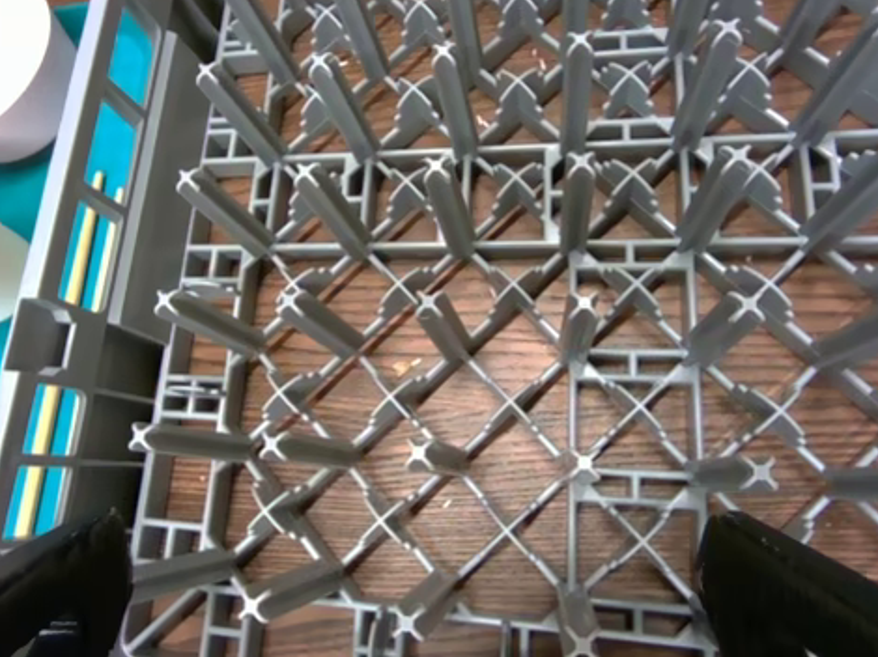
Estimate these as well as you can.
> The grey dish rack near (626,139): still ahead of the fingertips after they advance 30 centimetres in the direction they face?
nope
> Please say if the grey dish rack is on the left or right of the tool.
right
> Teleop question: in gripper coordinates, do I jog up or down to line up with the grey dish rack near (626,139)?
up
